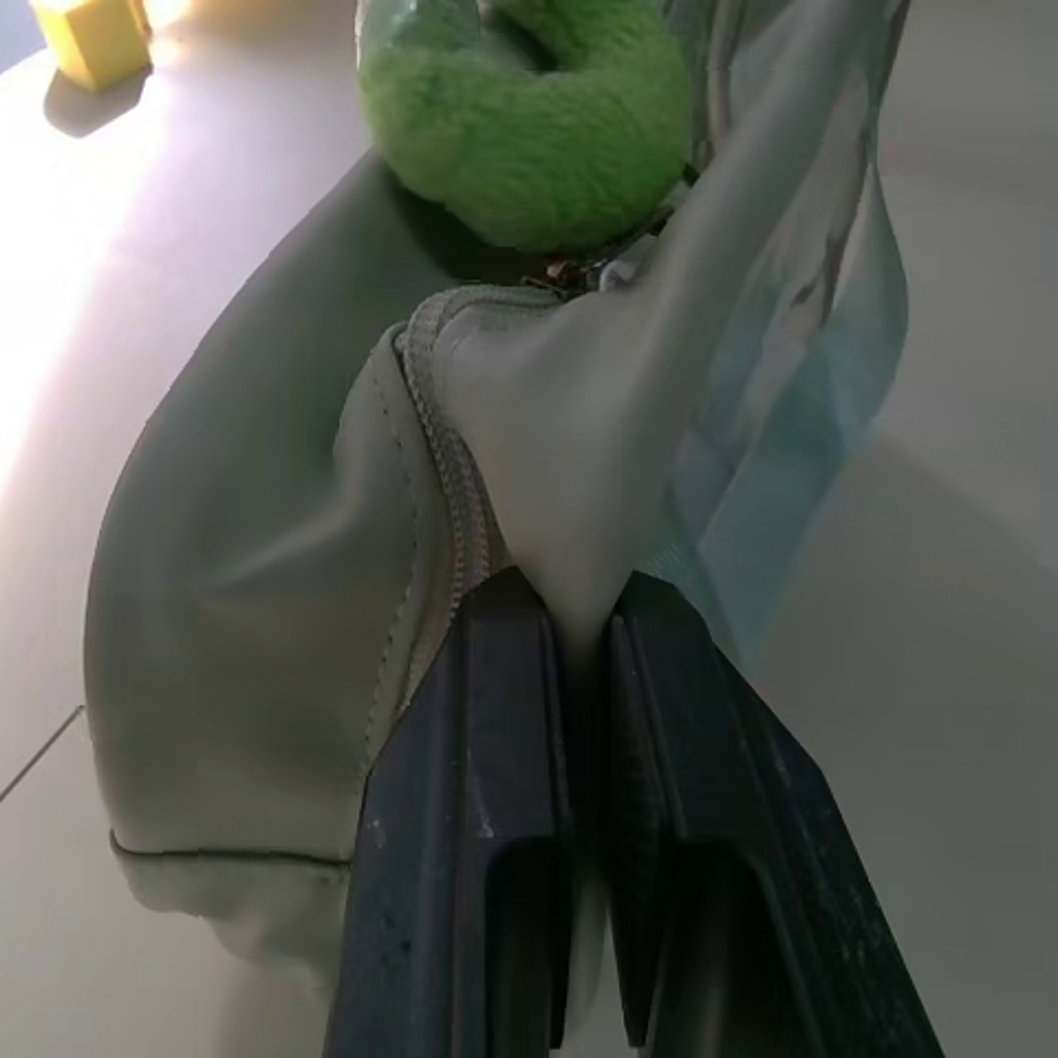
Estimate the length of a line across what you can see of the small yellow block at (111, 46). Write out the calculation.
Physical span ~ 5.5 cm
Opposite edges: (49, 46), (148, 46)
Span in the image = 148 - 49 = 99 px
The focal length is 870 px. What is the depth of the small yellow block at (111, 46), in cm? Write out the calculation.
Depth = focal length * physical span / span in the image = 870 * 5.5 / 99 = 48.3 cm
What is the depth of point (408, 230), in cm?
12.7
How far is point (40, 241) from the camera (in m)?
0.409
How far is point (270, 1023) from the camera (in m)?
0.192
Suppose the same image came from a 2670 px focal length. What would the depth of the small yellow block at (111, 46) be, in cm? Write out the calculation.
Depth = focal length * physical span / span in the image = 2670 * 5.5 / 99 = 148.3 cm
